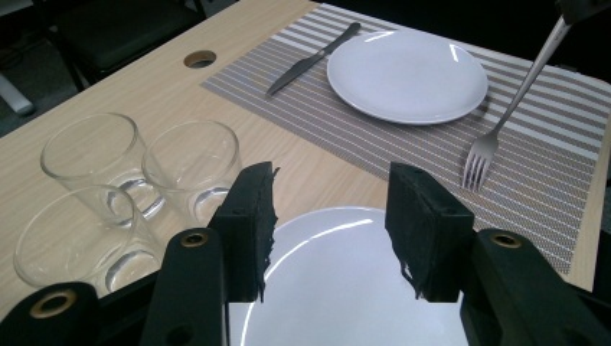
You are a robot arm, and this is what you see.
<question>Estimate how far from the lens the spot at pixel 399,80 is. Measure in mm. A rough figure will do. Leave out the unit.</question>
<answer>414</answer>
<question>Estimate how far from the lens the fork @ 497,130 is. Measure in mm. A rough figure will do. Leave out the unit.</question>
<answer>348</answer>
<question>Estimate how far from the lens the spot at pixel 368,94 is. Measure in mm. A rough figure will do. Leave out the unit.</question>
<answer>396</answer>
